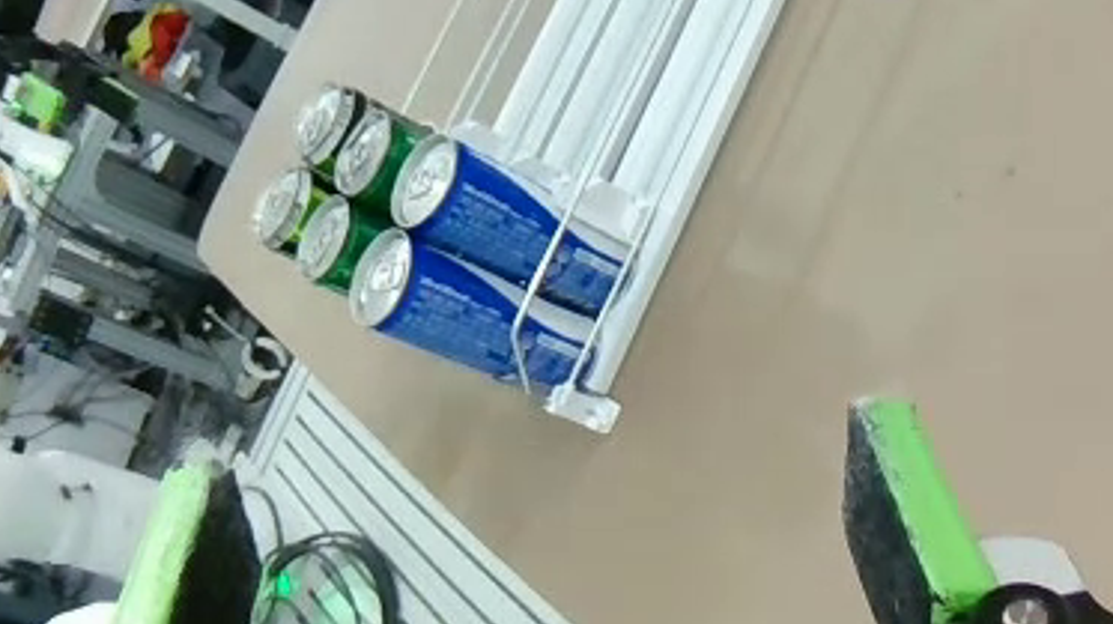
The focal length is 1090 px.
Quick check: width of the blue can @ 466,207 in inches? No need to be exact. 2 inches
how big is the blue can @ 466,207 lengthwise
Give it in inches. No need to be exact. 5 inches
